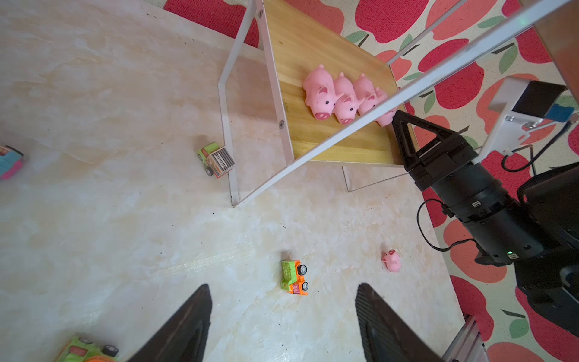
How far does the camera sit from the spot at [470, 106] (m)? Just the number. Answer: 0.643
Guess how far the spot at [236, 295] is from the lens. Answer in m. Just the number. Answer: 0.271
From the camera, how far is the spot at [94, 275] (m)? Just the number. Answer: 0.203
